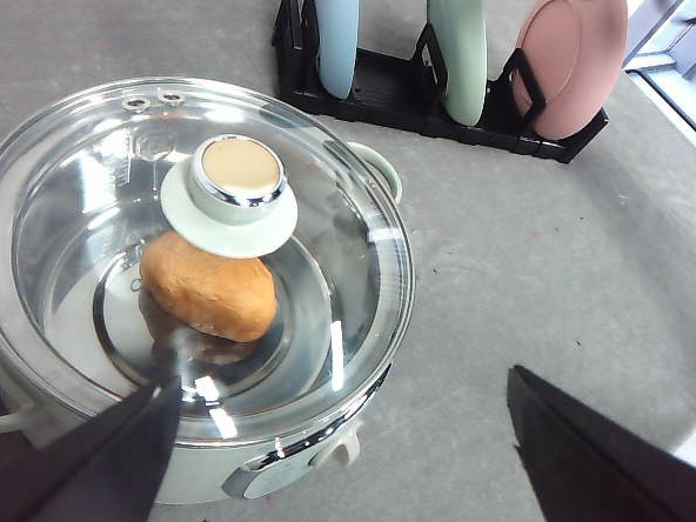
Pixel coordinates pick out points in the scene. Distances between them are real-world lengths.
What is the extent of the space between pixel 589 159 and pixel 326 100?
15.90 inches

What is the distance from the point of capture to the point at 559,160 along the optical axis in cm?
72.5

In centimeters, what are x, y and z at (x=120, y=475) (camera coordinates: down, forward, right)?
(3.8, 9.7, -4.1)

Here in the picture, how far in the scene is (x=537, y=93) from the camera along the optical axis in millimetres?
654

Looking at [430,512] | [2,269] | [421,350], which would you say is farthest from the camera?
[421,350]

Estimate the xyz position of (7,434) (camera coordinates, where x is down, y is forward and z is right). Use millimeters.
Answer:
(109, 340, -214)

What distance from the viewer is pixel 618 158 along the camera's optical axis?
78.6 centimetres

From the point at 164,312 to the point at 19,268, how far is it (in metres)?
0.10

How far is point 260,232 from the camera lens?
0.28m

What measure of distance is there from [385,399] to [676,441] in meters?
0.31

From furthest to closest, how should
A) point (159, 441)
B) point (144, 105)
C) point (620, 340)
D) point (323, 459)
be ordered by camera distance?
point (620, 340)
point (144, 105)
point (323, 459)
point (159, 441)

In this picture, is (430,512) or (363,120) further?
(363,120)

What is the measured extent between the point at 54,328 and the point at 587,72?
56.9 cm

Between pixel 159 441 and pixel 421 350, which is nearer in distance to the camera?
pixel 159 441

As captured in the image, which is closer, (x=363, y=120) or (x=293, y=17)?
(x=293, y=17)

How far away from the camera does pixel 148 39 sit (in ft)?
1.91

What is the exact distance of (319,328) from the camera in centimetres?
40.8

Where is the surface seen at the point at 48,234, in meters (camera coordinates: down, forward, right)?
(-0.016, 0.323, -0.179)

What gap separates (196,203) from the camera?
0.27 meters

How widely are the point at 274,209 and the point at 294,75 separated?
340 millimetres

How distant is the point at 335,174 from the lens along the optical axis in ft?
1.25

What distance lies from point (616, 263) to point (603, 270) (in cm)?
2.9

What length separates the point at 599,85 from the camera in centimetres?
58.9
